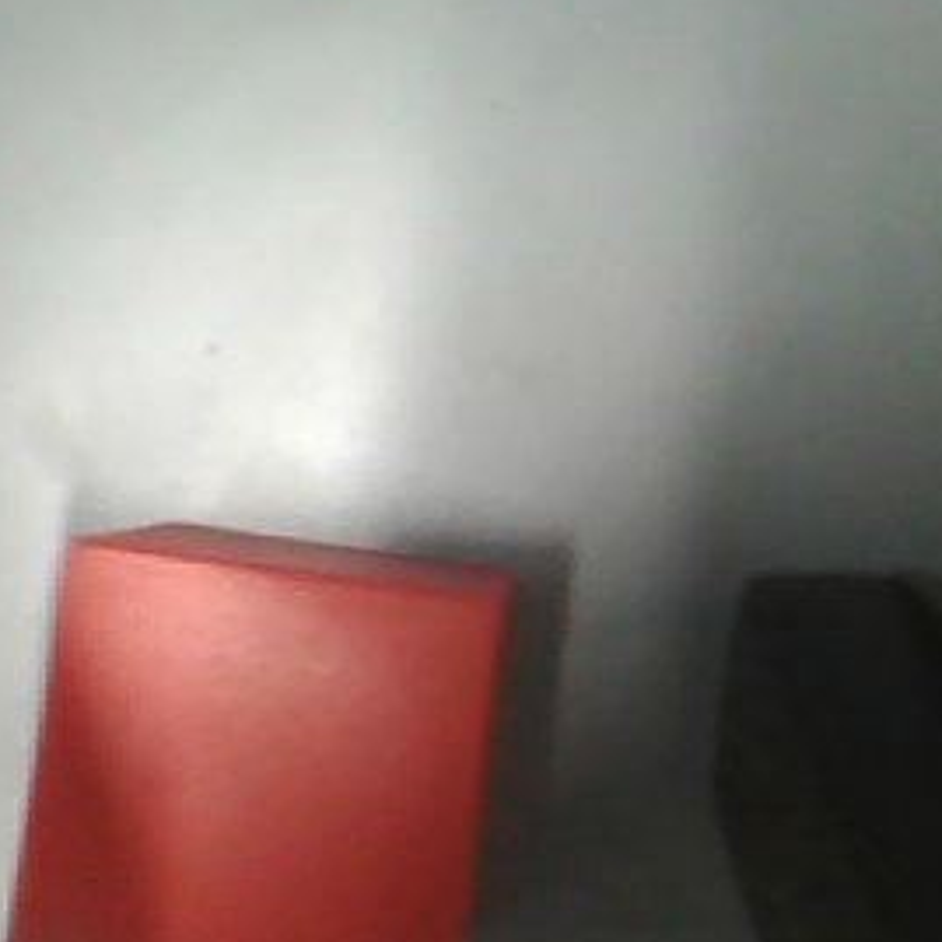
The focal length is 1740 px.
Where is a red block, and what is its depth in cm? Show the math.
Position in the image: (260, 786)
Edge pixels: (40, 754), (476, 820)
Apparent span = sqrt((476 - 40)^2 + (820 - 754)^2) = 441 px
Actual span ≈ 3.5 cm
Distance = focal length * actual span / apparent span = 1740 * 3.5 / 441 = 13.8 cm
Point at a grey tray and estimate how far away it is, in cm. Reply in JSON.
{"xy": [639, 120], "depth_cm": 18.1}
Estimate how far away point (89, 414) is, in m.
0.19
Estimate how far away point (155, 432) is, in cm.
18.4
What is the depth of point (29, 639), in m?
0.18
